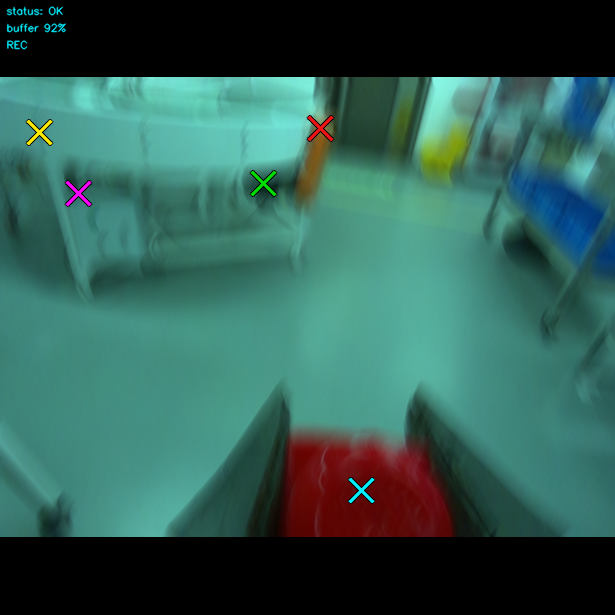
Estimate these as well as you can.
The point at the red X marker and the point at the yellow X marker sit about 1.17 m from each other.
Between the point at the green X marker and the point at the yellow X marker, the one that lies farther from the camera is the point at the green X marker.
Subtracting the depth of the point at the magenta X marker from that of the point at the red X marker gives 0.29 m.
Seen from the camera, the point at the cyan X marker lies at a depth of 0.07 m.
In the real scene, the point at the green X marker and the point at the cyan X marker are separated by 2.05 m, point to point.
